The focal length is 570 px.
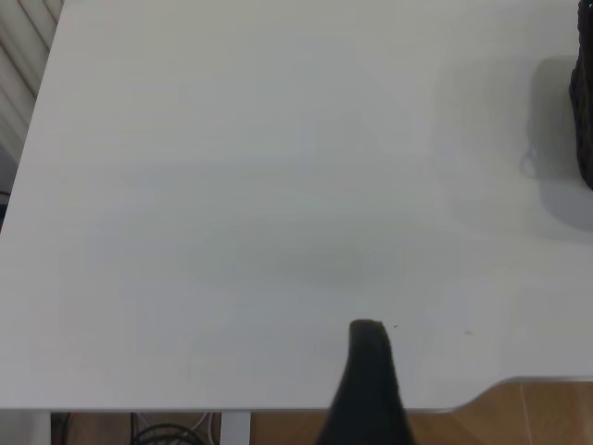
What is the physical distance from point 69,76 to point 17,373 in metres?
0.315

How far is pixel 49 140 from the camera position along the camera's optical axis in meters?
0.578

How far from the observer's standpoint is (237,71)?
611 millimetres

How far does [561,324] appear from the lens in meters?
0.481

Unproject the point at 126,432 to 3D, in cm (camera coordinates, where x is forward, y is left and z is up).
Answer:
(129.9, 40.0, -46.1)

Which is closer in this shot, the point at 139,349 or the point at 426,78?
the point at 139,349

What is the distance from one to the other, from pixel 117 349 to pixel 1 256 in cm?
14.7

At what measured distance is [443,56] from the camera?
24.10 inches

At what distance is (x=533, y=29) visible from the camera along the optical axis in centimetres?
62.4

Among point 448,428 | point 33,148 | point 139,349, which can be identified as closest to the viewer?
point 139,349

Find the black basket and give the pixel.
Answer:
(584, 120)

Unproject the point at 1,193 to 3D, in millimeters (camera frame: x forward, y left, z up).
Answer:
(612, 322, 38)

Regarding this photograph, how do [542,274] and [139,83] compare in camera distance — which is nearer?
[542,274]

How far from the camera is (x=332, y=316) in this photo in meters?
0.489

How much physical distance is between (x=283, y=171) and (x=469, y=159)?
181mm

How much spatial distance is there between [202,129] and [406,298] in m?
0.266

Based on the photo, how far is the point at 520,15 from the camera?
0.633 meters

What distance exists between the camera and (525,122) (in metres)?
0.571
